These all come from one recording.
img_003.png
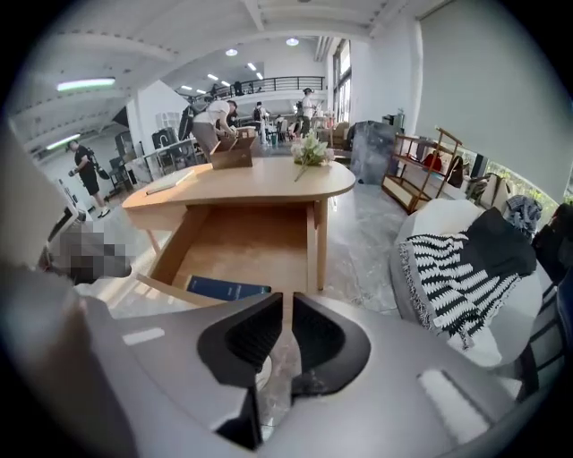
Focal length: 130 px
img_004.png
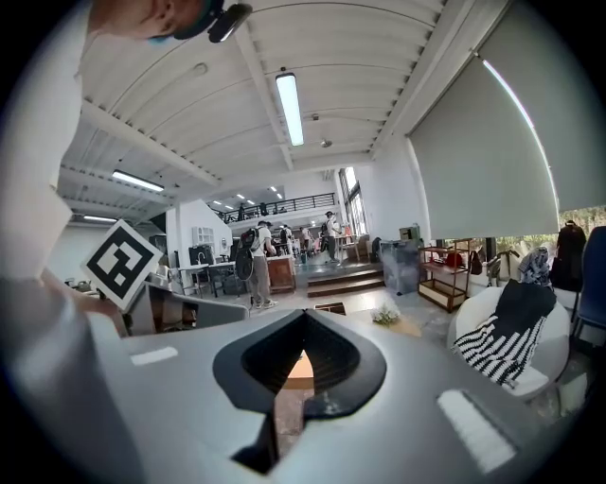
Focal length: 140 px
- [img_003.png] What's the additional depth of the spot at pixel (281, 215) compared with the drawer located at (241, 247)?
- 7.5 cm.
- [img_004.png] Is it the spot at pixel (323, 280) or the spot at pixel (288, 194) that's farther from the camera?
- The spot at pixel (288, 194) is further away.
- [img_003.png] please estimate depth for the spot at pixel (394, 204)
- The depth is 114.6 cm.
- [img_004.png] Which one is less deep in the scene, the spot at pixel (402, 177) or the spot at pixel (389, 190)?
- The spot at pixel (402, 177) is in front.
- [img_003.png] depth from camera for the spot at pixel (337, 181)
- 33.0 cm, roughly.
